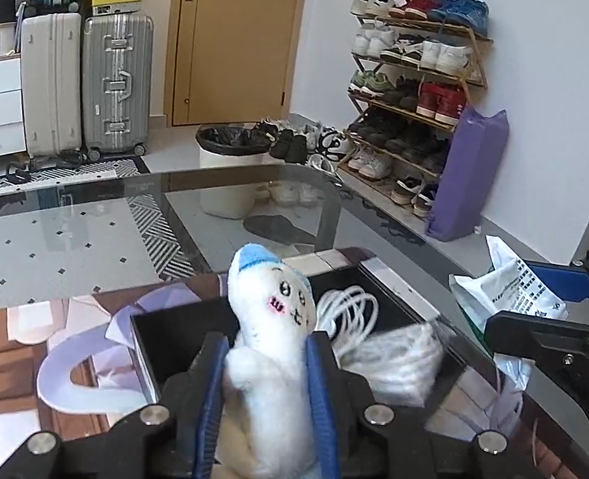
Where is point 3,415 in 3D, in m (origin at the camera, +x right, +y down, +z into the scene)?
(-0.201, 0.123, 0.184)

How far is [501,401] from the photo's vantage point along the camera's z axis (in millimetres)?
278

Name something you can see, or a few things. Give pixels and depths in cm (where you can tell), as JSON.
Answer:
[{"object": "clear bag", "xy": [399, 352]}, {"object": "small white plush toy", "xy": [272, 364], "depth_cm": 10.7}, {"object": "shoe rack", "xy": [419, 82], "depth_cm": 163.6}, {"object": "white coiled cord", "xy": [348, 310]}, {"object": "printed mat", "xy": [6, 390], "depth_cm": 20.1}, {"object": "black open box", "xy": [173, 329], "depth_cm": 22.3}]

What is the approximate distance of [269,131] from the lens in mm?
2160

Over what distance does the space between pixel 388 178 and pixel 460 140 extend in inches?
24.06

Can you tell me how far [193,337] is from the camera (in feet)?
0.775

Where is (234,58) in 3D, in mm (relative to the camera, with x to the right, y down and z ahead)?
(-389, -1224, 2326)

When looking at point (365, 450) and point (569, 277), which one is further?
point (569, 277)

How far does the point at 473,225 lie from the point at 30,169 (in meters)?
2.154

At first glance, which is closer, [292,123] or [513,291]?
[513,291]

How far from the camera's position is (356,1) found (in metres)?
1.625

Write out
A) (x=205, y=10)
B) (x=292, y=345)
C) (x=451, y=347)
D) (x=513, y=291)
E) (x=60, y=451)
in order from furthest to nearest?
1. (x=205, y=10)
2. (x=451, y=347)
3. (x=513, y=291)
4. (x=292, y=345)
5. (x=60, y=451)

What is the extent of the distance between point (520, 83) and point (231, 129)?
1.254 metres

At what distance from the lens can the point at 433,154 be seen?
1.602 meters

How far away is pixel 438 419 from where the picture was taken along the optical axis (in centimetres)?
25.8

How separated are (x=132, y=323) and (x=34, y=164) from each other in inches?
71.94

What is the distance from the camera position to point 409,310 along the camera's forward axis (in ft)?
0.834

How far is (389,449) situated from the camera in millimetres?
69
